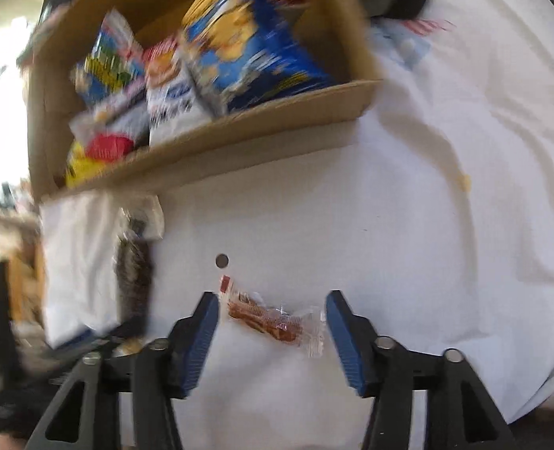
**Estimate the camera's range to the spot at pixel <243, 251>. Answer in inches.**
Estimated at 6.0 in.

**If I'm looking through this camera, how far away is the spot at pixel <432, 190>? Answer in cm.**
About 12.1 cm from the camera.

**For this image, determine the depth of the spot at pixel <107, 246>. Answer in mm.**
The spot at pixel <107, 246> sits about 199 mm away.

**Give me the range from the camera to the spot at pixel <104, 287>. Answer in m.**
It's 0.195 m away.

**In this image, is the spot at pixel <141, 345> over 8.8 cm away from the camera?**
yes

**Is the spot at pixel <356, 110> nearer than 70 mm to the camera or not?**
no

